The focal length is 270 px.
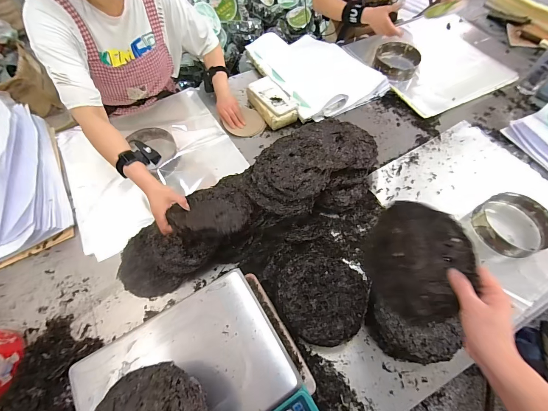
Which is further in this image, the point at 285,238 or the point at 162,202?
the point at 285,238

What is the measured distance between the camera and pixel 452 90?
107.2 cm

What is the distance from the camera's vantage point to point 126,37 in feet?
2.557

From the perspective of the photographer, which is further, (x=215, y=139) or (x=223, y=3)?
(x=223, y=3)

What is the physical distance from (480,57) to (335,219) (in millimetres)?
1055

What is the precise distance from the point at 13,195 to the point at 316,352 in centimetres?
92.6

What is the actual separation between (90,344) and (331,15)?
1435mm

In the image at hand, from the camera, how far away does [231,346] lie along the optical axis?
46.4 cm

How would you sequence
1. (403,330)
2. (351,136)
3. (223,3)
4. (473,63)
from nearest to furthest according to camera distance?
(403,330) → (351,136) → (473,63) → (223,3)

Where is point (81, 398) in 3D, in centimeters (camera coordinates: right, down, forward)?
(-31.0, 31.1, 43.0)

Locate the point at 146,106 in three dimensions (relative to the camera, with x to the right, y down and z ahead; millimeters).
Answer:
(-482, -372, 1006)

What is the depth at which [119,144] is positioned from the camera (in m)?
0.680

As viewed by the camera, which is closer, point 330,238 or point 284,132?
point 330,238

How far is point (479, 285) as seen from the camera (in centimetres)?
36.5

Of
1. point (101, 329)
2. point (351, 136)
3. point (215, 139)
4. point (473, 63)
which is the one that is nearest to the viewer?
point (101, 329)

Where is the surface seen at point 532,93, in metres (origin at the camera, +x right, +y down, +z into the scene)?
(0.986, -0.426, 1.016)

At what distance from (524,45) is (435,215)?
53.44 inches

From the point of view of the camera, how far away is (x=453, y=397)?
1162 mm

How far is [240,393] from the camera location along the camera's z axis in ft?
1.415

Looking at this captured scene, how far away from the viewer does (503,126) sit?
0.971 m

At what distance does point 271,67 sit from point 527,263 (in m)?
1.035

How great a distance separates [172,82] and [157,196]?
25.24 inches

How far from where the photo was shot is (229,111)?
941mm
